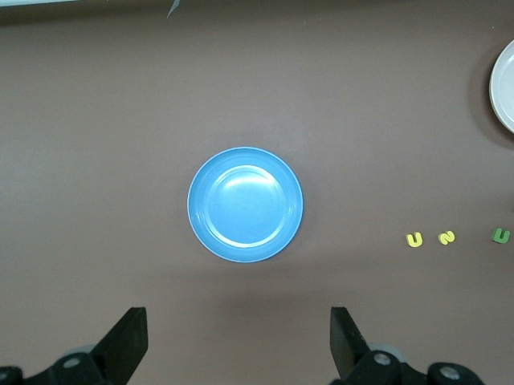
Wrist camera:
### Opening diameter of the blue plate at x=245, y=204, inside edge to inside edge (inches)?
7.3

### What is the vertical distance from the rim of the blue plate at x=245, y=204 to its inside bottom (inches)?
0.5

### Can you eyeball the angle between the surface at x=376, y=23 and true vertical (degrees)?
90

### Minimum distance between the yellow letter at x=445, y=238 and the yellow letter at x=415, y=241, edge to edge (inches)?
1.2

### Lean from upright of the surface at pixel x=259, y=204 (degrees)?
89

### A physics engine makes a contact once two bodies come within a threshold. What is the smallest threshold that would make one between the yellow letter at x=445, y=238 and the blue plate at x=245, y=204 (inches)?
9.6

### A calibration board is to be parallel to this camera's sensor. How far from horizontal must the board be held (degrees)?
3

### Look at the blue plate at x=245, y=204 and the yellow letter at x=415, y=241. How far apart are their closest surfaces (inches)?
7.5

